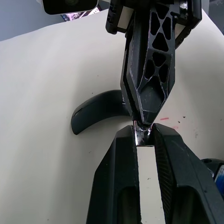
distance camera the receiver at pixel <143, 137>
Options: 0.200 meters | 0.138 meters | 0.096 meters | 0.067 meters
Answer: 0.096 meters
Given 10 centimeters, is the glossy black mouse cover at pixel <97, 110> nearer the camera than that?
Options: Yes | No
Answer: No
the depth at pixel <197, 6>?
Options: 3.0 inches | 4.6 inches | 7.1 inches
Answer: 4.6 inches
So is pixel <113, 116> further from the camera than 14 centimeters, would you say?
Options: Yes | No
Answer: Yes
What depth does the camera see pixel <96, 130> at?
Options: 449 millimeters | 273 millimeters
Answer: 273 millimeters
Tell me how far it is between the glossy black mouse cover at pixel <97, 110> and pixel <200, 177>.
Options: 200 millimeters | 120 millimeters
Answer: 200 millimeters
